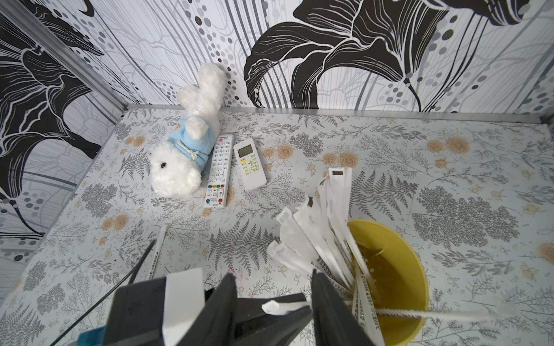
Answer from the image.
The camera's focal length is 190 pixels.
The fingertips would draw even with the yellow cup after a forward move of 9.8 centimeters.
From the end effector fingertips to the white plush toy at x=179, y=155 it is 39.1 centimeters.
Relative to my fingers, the yellow cup is on my right.
